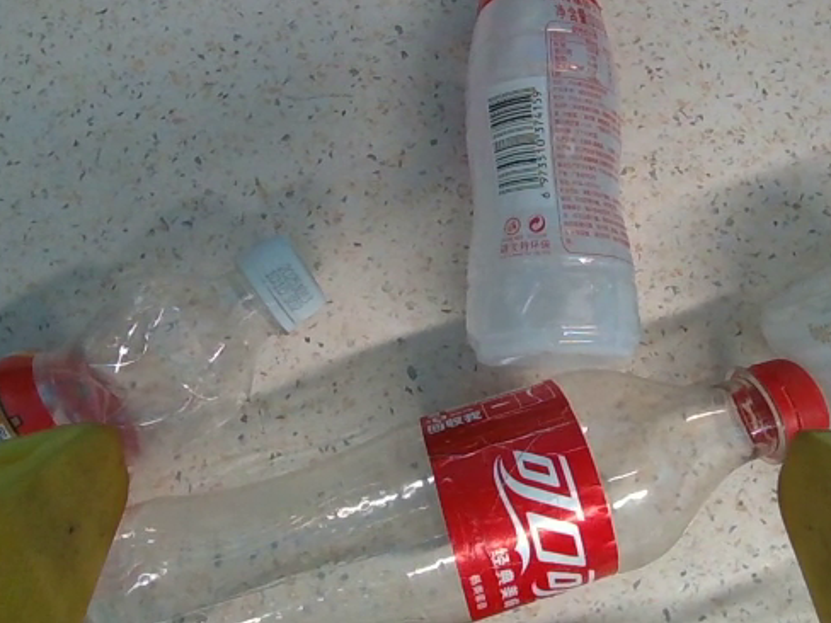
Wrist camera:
Would lifting the pale blue cap at pixel column 280, row 285 straight up in the picture leave it on the right side of the image?
no
If the white bottle at pixel column 552, row 138 were pushed straight away from the pale blue cap at pixel column 280, row 285, which way would it move from the camera's view, left or right?
right
If one were laid flat on top of the other, which could completely hide the other from above, the white bottle at pixel column 552, row 138 or the pale blue cap at pixel column 280, row 285?
the white bottle
The pale blue cap at pixel column 280, row 285 is smaller than the white bottle at pixel column 552, row 138 in real life: false or true?
true
Is the white bottle at pixel column 552, row 138 more or less of a hazard to an arm working on the left side of the view than to one on the right?
less
